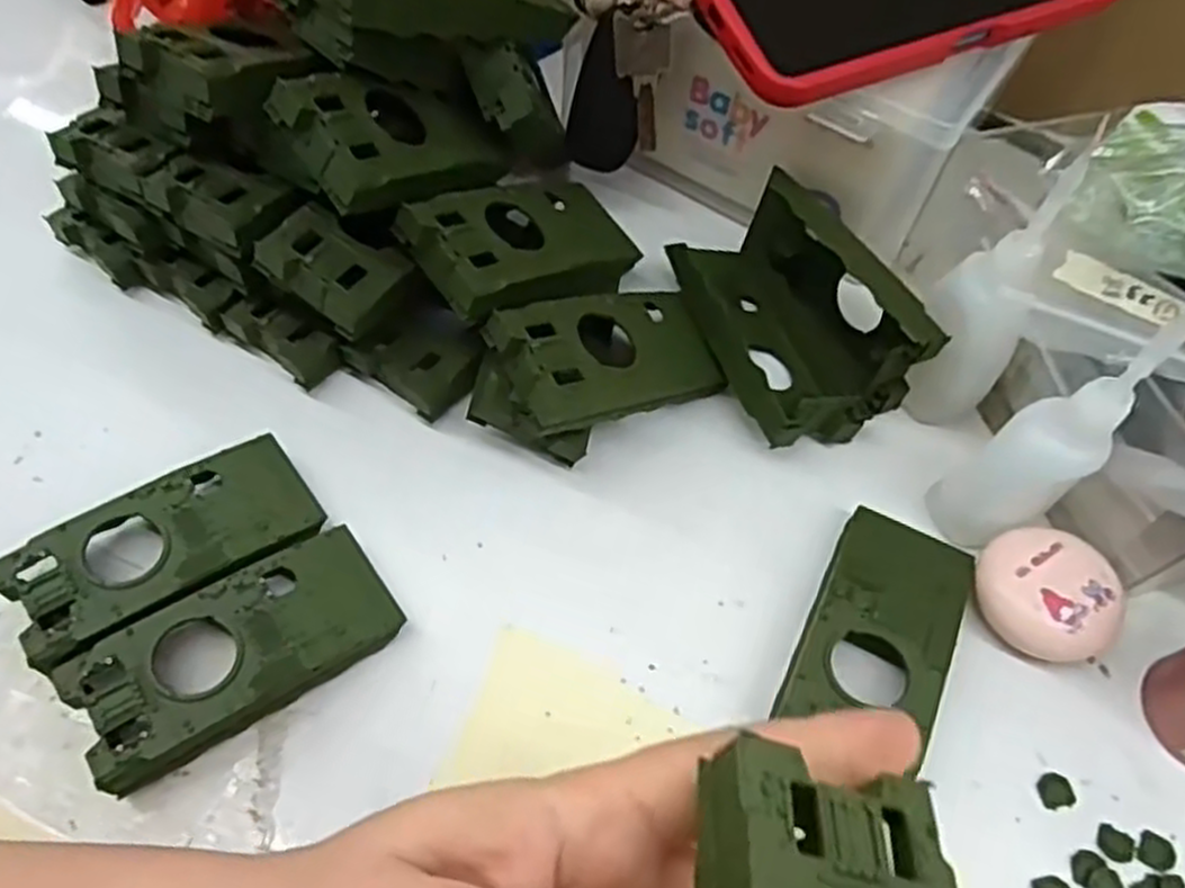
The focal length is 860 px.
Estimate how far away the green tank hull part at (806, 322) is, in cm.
35.1
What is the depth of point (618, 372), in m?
0.315
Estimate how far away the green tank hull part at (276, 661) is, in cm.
28.8
